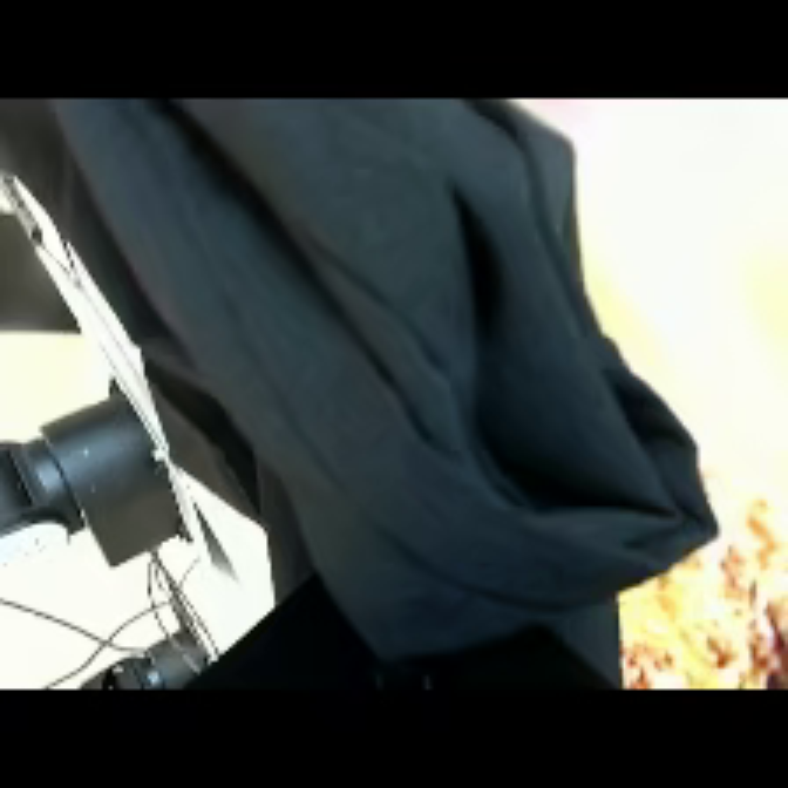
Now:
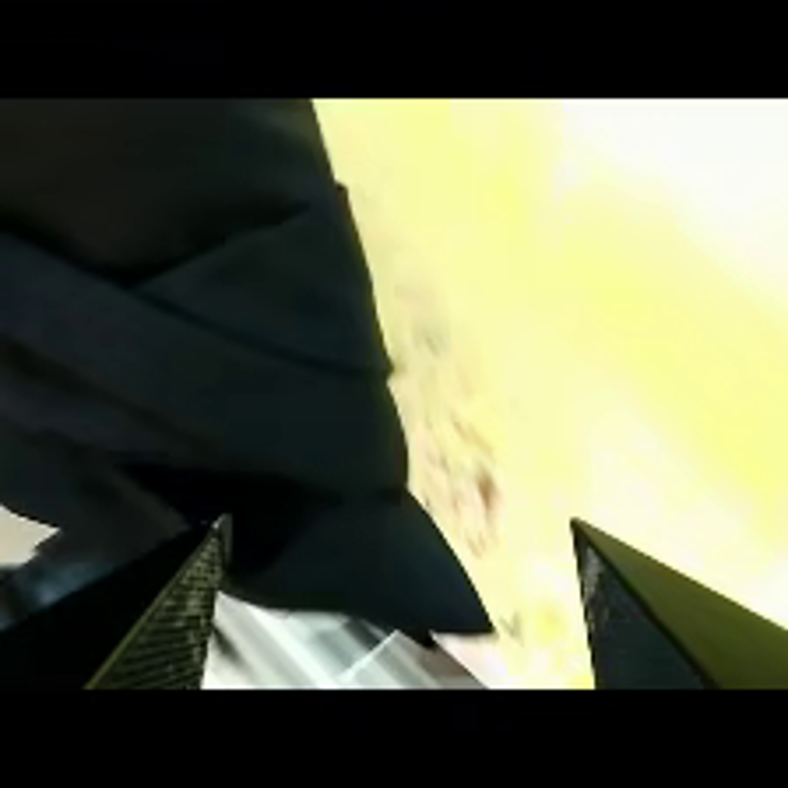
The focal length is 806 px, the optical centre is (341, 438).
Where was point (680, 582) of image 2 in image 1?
on the gripper
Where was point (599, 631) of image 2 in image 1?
on the gripper
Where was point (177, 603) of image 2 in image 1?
on the gripper
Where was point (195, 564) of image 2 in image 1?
on the gripper
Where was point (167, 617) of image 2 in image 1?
on the gripper
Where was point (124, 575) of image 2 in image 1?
on the gripper
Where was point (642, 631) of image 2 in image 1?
on the gripper
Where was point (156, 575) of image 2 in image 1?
on the gripper
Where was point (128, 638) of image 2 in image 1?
on the gripper
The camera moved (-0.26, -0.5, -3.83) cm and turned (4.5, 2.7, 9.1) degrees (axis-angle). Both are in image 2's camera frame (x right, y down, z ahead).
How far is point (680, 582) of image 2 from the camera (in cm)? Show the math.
Match in image 1: it moves with the camera, so can't triangulate
Depth by eye ≈ 13.4 cm
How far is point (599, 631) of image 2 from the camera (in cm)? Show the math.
Match in image 1: it moves with the camera, so can't triangulate
Depth by eye ≈ 15.0 cm
